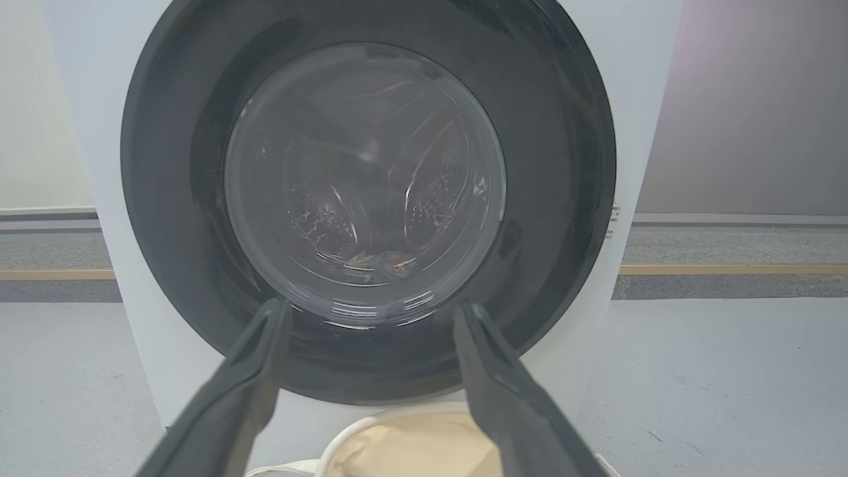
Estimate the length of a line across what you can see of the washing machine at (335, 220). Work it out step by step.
Real size ≈ 59.1 cm
Edge pixels: (100, 220), (630, 220)
Size in the image = 630 - 100 = 530 px
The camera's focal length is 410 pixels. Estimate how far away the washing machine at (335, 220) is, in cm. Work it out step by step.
Depth = focal length · real size / size in the image = 410 · 59.1 / 530 = 45.7 cm
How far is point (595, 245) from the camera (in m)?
0.419
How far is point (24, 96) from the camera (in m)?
1.302
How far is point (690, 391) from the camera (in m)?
0.866
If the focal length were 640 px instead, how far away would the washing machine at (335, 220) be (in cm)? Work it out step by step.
Depth = focal length · real size / size in the image = 640 · 59.1 / 530 = 71.4 cm
